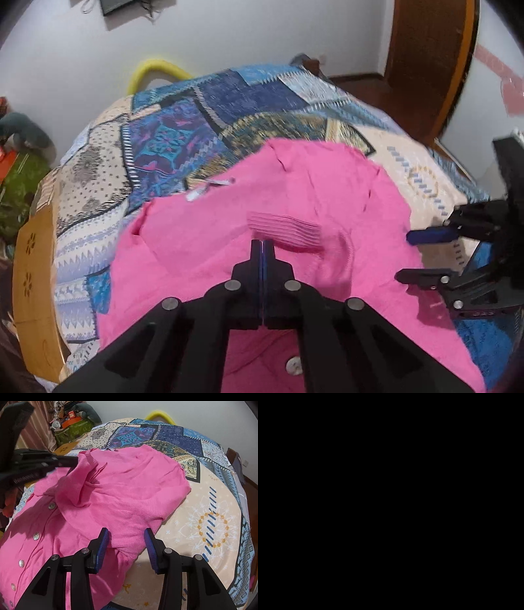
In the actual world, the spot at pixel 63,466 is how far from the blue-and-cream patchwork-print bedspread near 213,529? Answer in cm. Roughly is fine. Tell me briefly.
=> ~23 centimeters
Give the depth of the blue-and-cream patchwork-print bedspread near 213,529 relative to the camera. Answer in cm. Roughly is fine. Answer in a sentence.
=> The camera is 11 centimeters from the blue-and-cream patchwork-print bedspread near 213,529.
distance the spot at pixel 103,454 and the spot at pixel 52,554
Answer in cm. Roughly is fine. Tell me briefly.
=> roughly 23 centimeters
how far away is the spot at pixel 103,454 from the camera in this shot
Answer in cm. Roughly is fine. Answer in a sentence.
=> The spot at pixel 103,454 sits about 22 centimeters away.
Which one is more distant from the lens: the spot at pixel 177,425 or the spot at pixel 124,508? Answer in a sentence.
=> I think the spot at pixel 177,425.
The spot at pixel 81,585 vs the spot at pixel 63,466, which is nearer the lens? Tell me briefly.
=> The spot at pixel 81,585, I think.
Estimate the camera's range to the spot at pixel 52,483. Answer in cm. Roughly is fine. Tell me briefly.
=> Close to 19 centimeters.
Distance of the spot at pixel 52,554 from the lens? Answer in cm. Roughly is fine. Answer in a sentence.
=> It's about 11 centimeters away.
